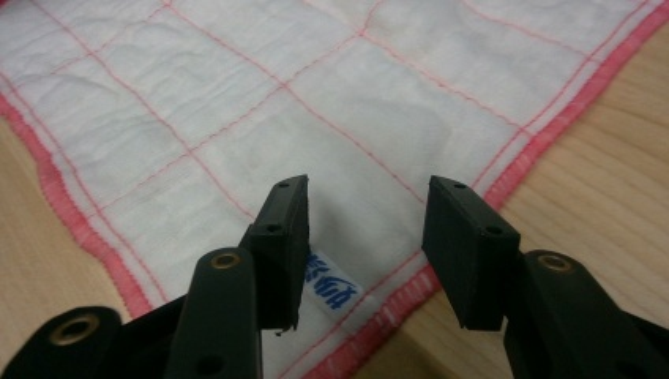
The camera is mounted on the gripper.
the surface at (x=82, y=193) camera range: 13.1 centimeters
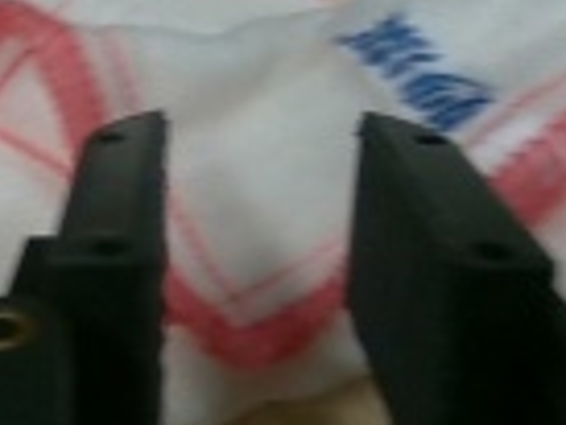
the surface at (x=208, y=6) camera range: 15.5 centimeters
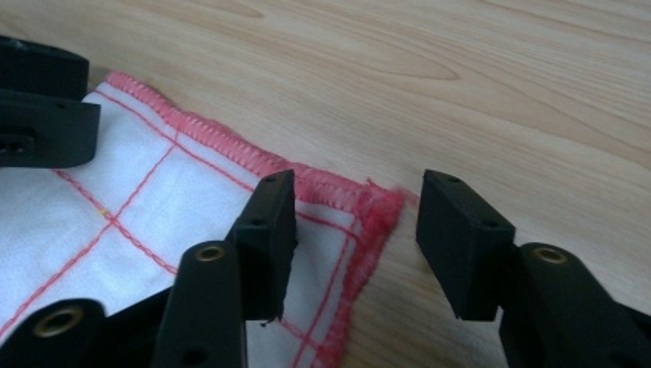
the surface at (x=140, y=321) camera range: 6.2 centimeters
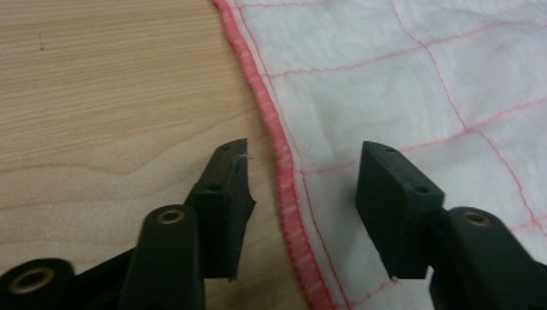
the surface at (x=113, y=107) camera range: 12.2 centimeters
